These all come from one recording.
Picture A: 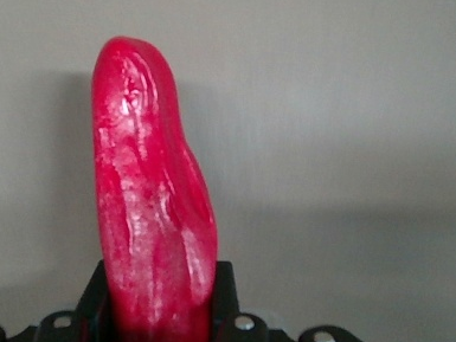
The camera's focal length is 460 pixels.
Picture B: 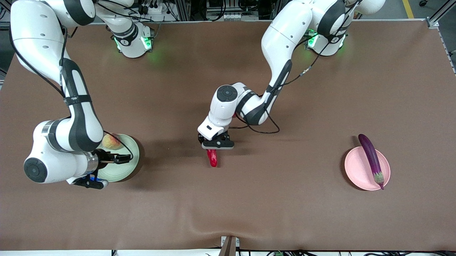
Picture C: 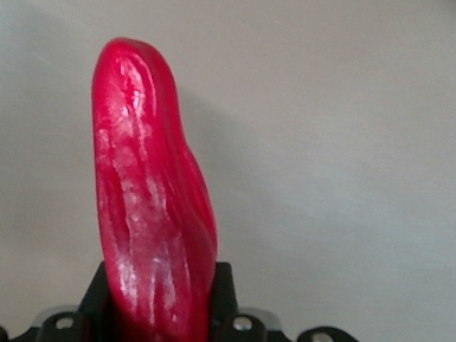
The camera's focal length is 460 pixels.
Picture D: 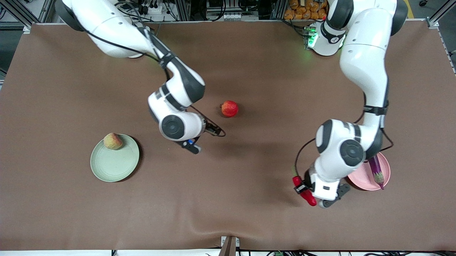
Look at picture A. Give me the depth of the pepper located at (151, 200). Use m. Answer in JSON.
{"answer_m": 0.132}
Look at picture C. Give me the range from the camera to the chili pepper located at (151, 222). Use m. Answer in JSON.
{"answer_m": 0.130}
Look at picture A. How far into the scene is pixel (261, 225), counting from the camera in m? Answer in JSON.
{"answer_m": 0.214}
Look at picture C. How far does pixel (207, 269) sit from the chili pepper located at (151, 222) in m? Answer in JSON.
{"answer_m": 0.022}
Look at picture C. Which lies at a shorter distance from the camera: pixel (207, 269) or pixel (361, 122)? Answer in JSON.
{"answer": "pixel (207, 269)"}
